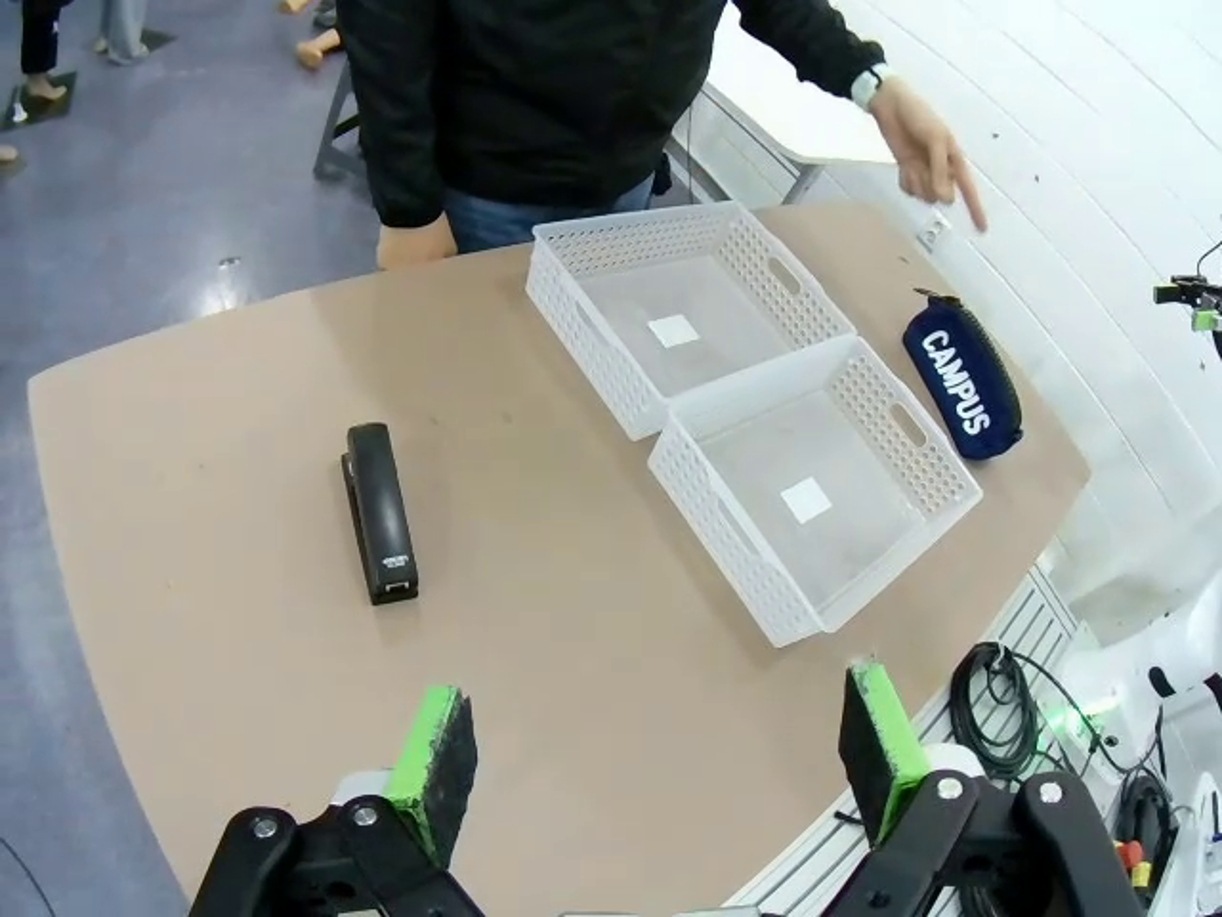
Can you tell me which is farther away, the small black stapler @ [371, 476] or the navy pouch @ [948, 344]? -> The navy pouch.
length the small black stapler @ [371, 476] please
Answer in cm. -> 11.8 cm.
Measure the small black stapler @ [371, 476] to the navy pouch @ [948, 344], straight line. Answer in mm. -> 676 mm.
